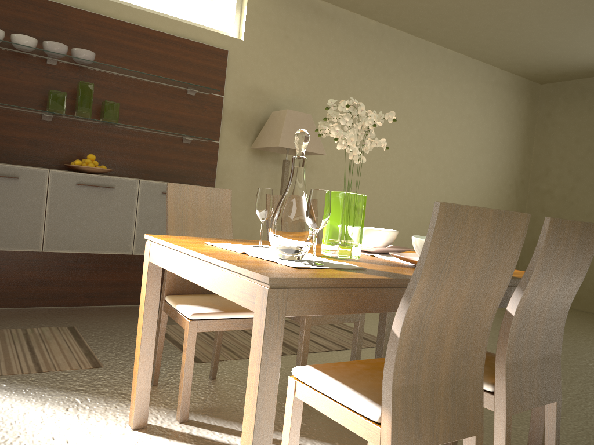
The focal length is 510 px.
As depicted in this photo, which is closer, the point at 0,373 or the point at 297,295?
the point at 297,295

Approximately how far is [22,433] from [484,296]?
5.77 ft

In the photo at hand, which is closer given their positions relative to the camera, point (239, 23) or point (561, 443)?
point (561, 443)

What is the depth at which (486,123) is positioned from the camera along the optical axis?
6611mm

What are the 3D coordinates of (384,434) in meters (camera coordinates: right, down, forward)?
(0.22, 0.53, 1.28)

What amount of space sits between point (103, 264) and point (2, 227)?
0.87 m

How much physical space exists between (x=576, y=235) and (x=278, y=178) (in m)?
3.52

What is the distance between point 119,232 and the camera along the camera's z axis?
3800mm

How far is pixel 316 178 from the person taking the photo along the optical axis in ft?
17.1

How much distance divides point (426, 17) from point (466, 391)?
4642 millimetres

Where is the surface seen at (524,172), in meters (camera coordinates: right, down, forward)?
(3.16, -0.70, 7.15)

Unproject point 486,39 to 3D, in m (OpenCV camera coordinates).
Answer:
(2.08, -2.01, 5.64)

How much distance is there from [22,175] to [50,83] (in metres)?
0.79

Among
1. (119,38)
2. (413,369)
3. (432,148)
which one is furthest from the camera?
(432,148)

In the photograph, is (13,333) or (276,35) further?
(276,35)

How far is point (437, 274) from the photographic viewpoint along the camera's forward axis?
124cm

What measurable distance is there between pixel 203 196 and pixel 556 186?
5827 millimetres

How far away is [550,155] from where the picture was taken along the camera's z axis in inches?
276

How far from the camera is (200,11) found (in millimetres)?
4512

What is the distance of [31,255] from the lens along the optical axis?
380 centimetres

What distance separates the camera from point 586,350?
14.3 feet

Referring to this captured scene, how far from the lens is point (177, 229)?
254cm

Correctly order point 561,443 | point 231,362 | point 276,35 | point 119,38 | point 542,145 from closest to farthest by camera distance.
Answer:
point 561,443 → point 231,362 → point 119,38 → point 276,35 → point 542,145
